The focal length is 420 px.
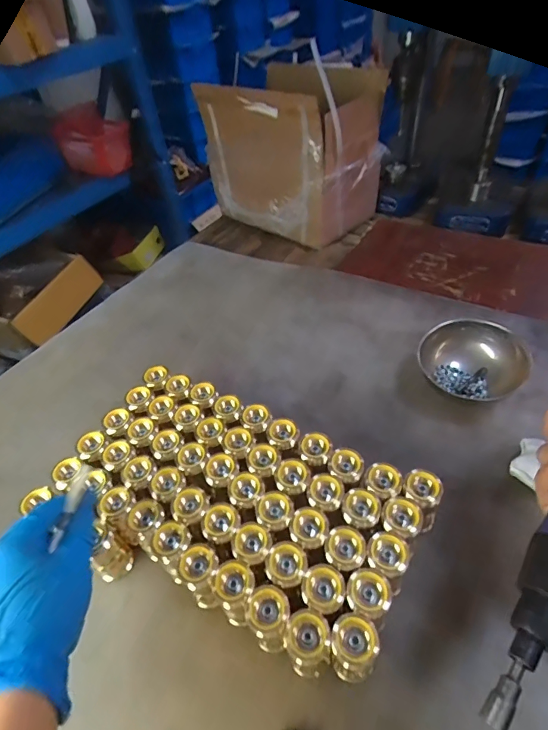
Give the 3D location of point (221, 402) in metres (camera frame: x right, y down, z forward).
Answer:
(-0.054, 0.039, 0.429)

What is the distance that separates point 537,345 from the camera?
19.69 inches

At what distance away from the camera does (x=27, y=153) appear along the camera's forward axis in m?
1.040

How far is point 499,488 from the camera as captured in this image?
393mm

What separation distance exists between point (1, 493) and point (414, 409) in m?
0.457

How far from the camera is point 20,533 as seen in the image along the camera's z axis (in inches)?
10.63

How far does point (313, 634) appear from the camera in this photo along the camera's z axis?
287 millimetres

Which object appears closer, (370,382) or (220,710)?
(220,710)

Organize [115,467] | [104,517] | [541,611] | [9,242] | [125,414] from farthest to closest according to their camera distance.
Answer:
[9,242] > [125,414] > [115,467] > [104,517] > [541,611]

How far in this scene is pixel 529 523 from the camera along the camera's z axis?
1.204 ft

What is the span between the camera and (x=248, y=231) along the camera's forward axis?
2.665 feet

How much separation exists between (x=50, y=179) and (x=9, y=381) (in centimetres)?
79.7

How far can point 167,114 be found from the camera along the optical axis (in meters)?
1.621

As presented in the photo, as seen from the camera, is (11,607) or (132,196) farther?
(132,196)

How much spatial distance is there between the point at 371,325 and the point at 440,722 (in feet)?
1.343

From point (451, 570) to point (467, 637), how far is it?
0.157 feet

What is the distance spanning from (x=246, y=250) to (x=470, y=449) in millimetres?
535

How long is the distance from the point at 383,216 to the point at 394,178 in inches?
3.22

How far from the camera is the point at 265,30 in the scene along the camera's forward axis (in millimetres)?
1735

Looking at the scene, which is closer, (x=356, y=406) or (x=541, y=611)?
(x=541, y=611)

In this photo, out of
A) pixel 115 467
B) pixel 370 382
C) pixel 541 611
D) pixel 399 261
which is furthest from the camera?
pixel 399 261

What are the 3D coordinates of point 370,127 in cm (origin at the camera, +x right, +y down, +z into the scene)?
(16.7, -41.0, 71.9)

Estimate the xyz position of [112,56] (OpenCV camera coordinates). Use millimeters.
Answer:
(-430, -824, 1110)
